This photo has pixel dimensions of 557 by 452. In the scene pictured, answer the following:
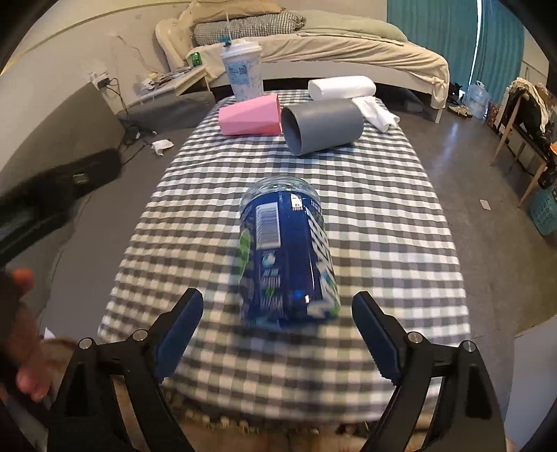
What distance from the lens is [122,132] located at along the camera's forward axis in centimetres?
77.9

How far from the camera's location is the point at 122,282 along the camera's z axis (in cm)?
20.0

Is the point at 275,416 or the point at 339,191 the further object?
the point at 339,191

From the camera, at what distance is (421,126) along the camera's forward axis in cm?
120.1

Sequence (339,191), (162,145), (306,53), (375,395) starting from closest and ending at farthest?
1. (375,395)
2. (339,191)
3. (162,145)
4. (306,53)

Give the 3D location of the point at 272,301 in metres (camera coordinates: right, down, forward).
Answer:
(-0.003, 0.039, 0.118)

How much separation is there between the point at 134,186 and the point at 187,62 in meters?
1.235

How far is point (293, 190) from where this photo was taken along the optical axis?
0.516 feet

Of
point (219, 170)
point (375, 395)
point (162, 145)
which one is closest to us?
point (375, 395)

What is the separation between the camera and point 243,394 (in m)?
0.134

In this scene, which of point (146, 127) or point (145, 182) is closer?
point (145, 182)

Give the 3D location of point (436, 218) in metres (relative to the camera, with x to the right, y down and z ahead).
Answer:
(0.188, -0.018, 0.204)

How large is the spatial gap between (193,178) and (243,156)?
0.077 m

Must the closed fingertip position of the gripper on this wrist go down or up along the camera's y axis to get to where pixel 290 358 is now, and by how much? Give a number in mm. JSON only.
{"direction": "down", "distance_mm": 62}

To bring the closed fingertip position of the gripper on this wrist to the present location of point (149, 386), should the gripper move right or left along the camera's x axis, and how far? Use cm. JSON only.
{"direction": "left", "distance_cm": 4.3}

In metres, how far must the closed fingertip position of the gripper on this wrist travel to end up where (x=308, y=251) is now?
0.031

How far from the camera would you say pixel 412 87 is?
1058 mm

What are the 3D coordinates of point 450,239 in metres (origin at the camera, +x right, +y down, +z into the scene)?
(0.196, 0.007, 0.187)

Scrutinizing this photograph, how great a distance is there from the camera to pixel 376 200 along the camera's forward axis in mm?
226

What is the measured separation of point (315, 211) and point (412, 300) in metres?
0.122

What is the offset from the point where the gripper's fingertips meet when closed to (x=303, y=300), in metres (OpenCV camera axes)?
(0.013, 0.001, -0.014)

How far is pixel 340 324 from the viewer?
0.527 feet

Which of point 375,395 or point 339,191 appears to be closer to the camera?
point 375,395

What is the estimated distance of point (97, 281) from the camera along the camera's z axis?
43.2cm

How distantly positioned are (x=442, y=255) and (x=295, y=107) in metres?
0.243

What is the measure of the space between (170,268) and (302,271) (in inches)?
6.02

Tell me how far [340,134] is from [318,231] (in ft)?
0.574
